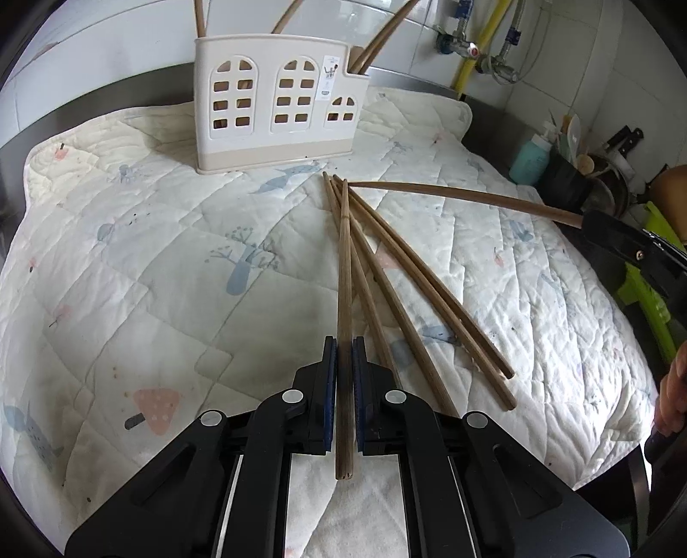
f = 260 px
[request] Work out how far the quilted mat @ (150, 266) is from the camera's viewpoint. [centimeters] Number only.
[reply] 14.5
[request] I'm trying to figure out if the cream utensil holder @ (279, 99) or the teal soap bottle @ (530, 161) is closer to the camera. Which?
[reply] cream utensil holder
[request] Tell which is farther away: the point at (532, 223) or the point at (198, 170).
[reply] point at (532, 223)
[request] Looking at this photo, what's the depth of the point at (565, 337)? [centimeters] Number only.
[reply] 18.0
[request] Range to the point at (355, 204)? [centimeters] Number only.
[reply] 22.6
[request] Checking: how far is the point at (247, 382) from my camera right now? [centimeters] Number only.
[reply] 11.8
[request] what is distance of the point at (457, 433) to the camera
[centimeters] Number only.
[reply] 6.4
